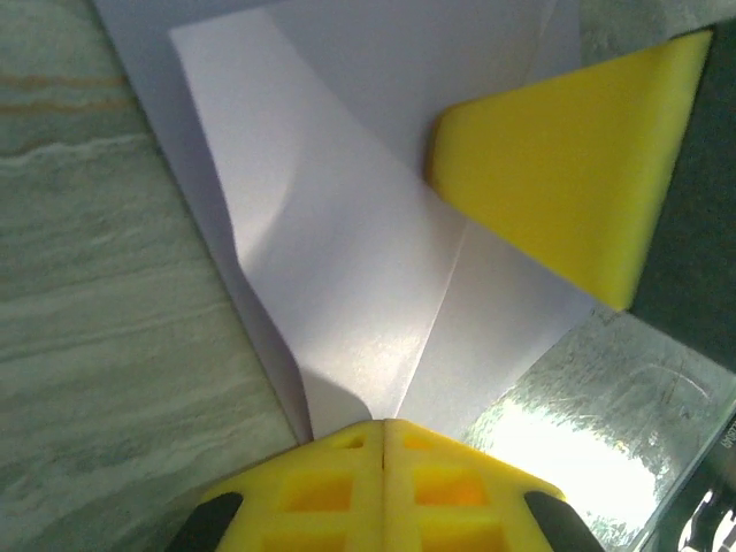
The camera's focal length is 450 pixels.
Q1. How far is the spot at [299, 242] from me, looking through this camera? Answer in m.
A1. Maybe 0.073m.

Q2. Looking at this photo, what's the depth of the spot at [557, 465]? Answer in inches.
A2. Somewhere near 6.0in.

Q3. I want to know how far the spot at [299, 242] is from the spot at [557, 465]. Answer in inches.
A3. Around 5.1in, point to point.

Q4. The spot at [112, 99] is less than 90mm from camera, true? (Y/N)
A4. Y

